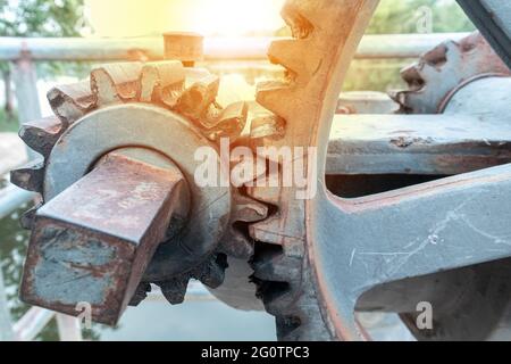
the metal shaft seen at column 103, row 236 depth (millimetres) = 405
